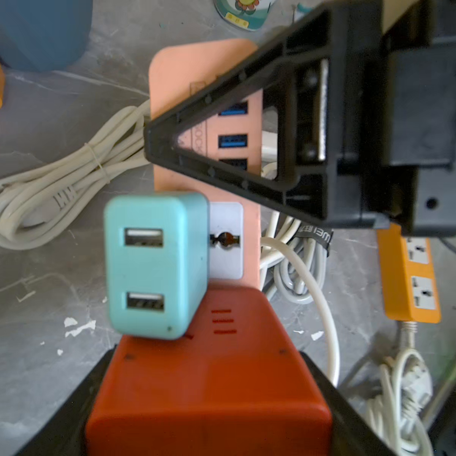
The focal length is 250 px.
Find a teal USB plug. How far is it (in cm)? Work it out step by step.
Location: (155, 227)
Edge pixels: (155, 194), (159, 338)
Span in pixels = √((159 − 155)² + (338 − 194)²) = 144 px
True span ≈ 3.9 cm
Depth = focal length × true span ÷ span in pixels = 250 × 3.9 ÷ 144 = 6.8 cm
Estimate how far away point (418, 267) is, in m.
0.298
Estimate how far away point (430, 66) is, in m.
0.068
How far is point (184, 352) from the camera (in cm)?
7.3
